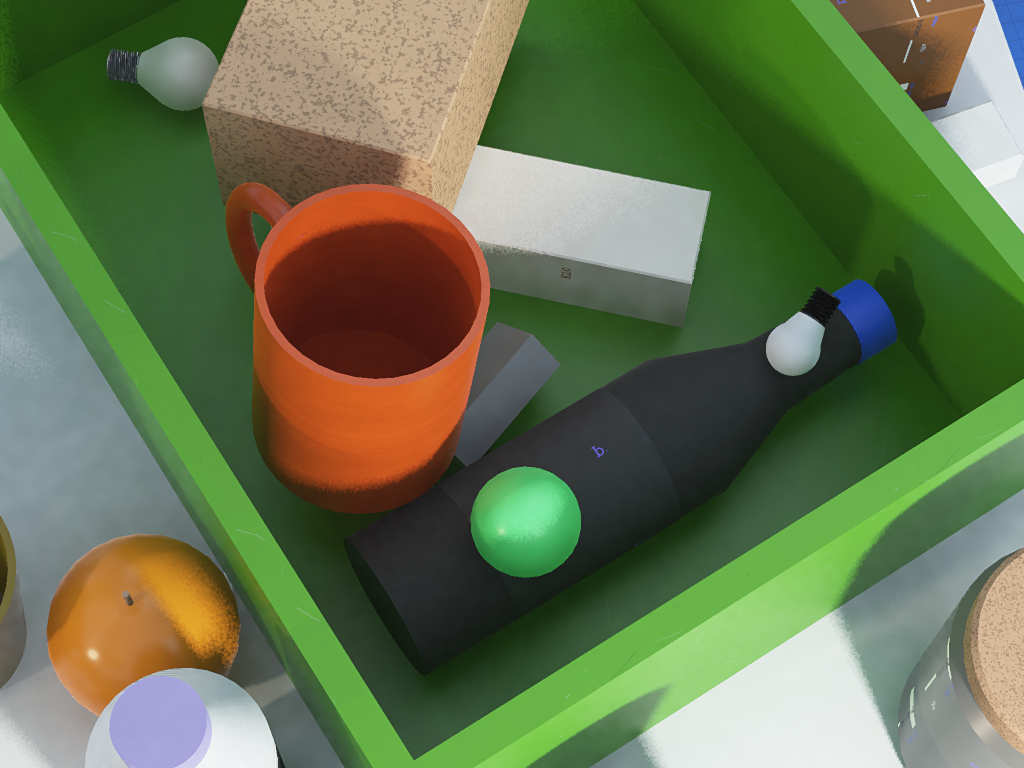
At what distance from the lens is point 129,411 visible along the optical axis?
81.7 cm

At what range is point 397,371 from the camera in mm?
795

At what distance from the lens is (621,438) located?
2.524 ft

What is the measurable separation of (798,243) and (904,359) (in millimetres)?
68

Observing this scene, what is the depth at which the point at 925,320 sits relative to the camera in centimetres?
82.2

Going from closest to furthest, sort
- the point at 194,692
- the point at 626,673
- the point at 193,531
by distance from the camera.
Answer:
the point at 194,692
the point at 626,673
the point at 193,531

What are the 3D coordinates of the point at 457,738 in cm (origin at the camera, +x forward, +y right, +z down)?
(66.5, -1.8, 11.5)

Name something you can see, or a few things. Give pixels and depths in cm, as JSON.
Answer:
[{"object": "ball", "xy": [525, 522], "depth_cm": 71.7}, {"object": "bulb", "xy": [168, 71], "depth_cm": 86.8}]

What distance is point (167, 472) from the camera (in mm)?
805

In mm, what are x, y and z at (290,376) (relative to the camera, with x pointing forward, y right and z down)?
(694, -75, -3)

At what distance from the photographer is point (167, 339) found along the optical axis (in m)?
0.85

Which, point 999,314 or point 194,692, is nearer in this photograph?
point 194,692

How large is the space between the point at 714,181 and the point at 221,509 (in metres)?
0.29

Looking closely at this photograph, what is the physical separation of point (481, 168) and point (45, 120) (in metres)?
0.20

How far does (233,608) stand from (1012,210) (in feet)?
1.23

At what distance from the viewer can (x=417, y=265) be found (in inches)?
29.57

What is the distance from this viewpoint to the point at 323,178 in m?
0.78

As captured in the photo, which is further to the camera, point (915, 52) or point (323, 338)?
point (915, 52)
